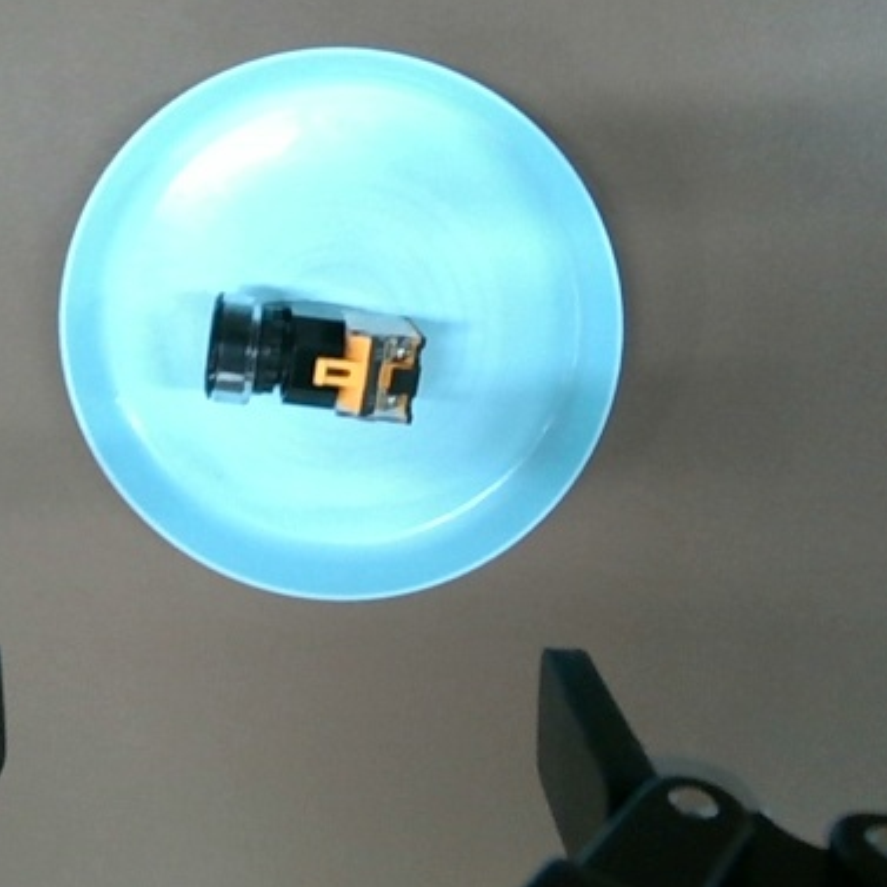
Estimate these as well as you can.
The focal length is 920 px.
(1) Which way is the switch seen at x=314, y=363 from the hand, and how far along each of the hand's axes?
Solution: Right 0.01 metres; up 0.05 metres; forward 0.12 metres
